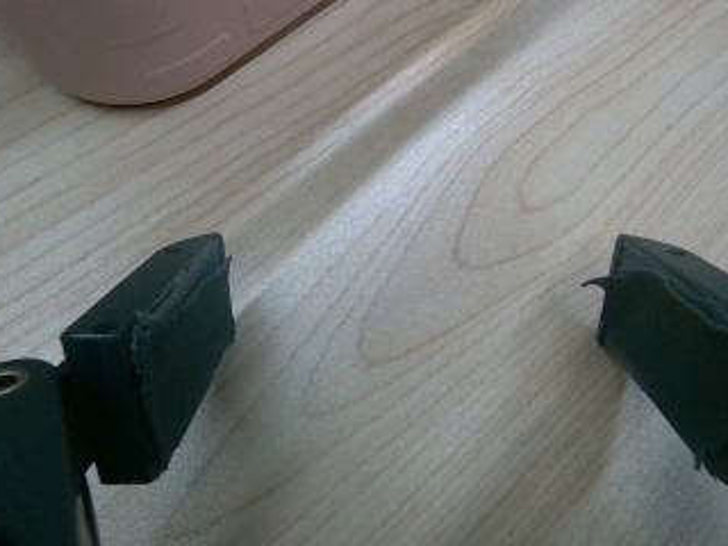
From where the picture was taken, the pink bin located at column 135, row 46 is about 11.5 cm away.
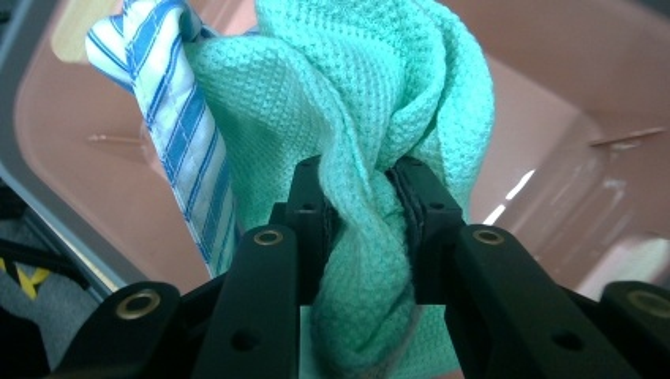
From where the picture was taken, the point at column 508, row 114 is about 20.2 cm away.
